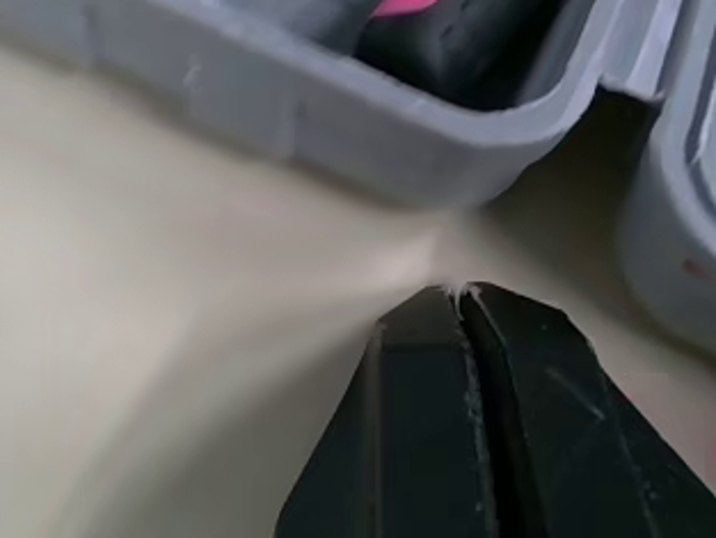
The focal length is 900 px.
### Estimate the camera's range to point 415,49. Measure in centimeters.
9.0 centimeters

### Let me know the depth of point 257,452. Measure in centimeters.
9.1 centimeters

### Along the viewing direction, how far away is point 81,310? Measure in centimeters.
9.3 centimeters

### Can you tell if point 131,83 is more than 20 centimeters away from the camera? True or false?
false

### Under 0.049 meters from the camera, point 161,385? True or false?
false

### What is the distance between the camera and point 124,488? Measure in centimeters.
8.7 centimeters

